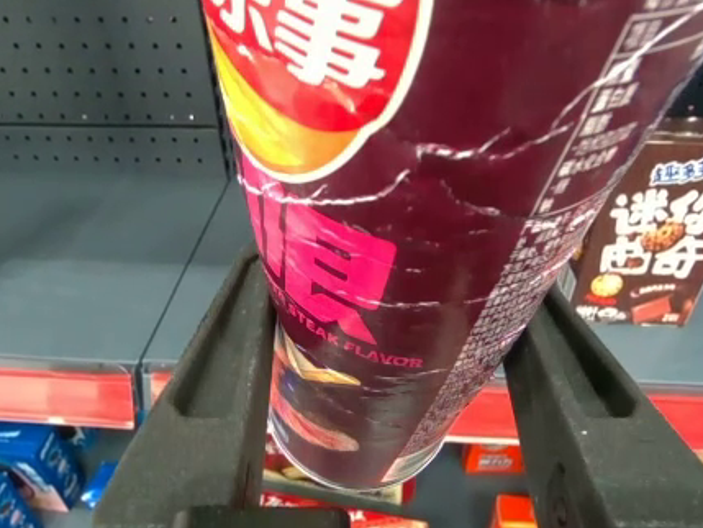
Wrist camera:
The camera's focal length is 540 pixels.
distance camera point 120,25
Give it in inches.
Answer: 20.4
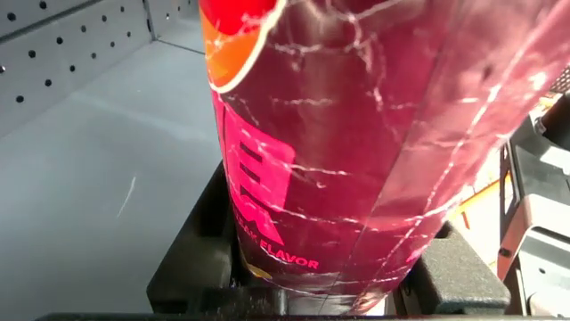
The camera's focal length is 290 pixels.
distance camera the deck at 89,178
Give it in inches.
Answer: 6.9
